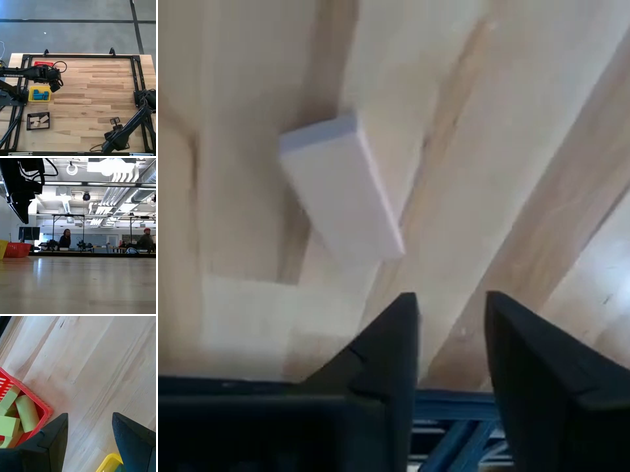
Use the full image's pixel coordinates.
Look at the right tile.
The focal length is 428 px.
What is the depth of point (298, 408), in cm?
3.6
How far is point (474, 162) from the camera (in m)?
0.182
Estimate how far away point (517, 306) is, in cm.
9.7
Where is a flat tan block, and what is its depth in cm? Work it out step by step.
Location: (342, 184)
Edges: (304, 209), (380, 180)
Size in pixels = sqrt((380 - 304)^2 + (209 - 180)^2) = 81 px
Real size: about 3.6 cm
Depth = focal length * real size / size in pixels = 428 * 3.6 / 81 = 19.0 cm
